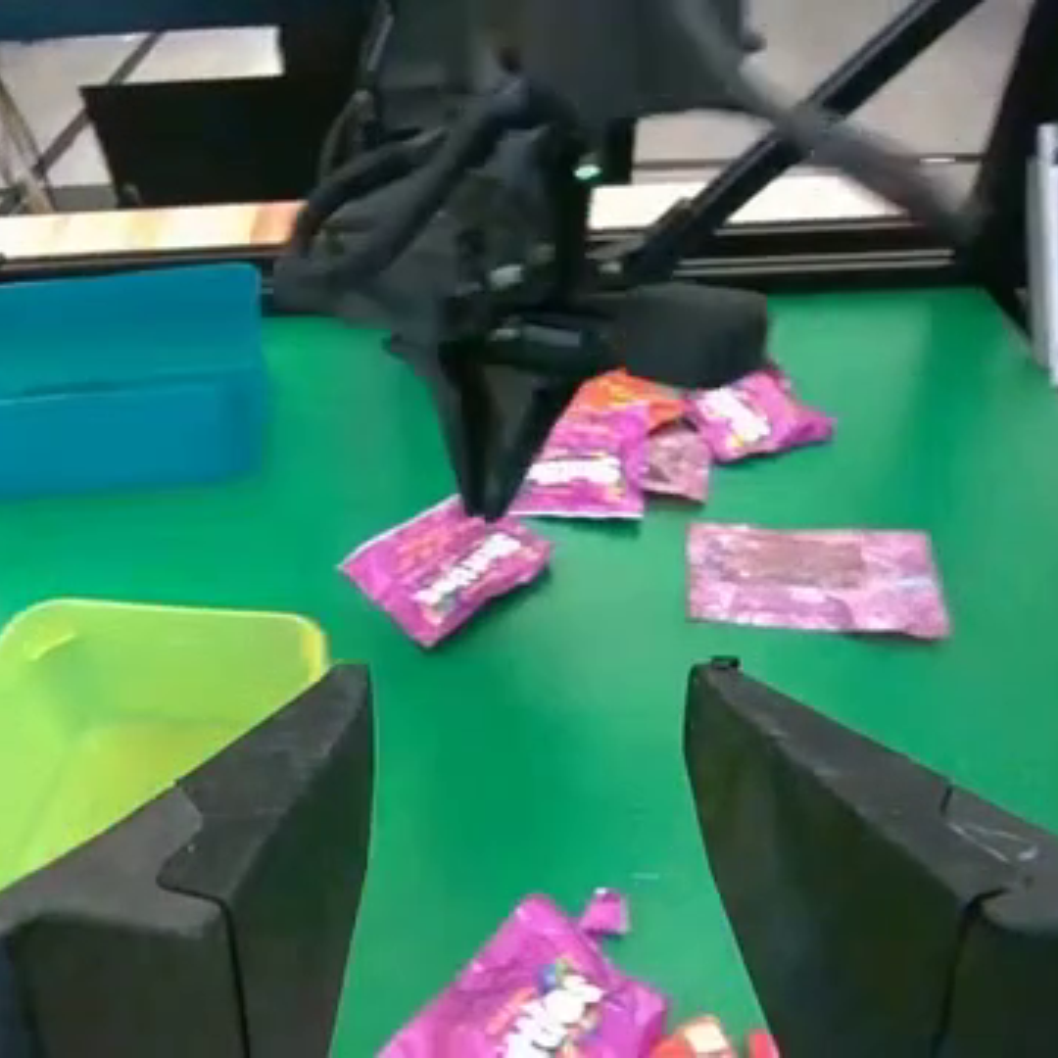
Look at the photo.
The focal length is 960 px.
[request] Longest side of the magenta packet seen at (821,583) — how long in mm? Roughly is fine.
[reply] It's 111 mm long.
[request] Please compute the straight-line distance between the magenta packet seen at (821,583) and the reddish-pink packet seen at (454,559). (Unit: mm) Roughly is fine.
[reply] My estimate is 170 mm.
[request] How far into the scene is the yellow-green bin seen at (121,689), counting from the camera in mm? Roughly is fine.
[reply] 391 mm or so.
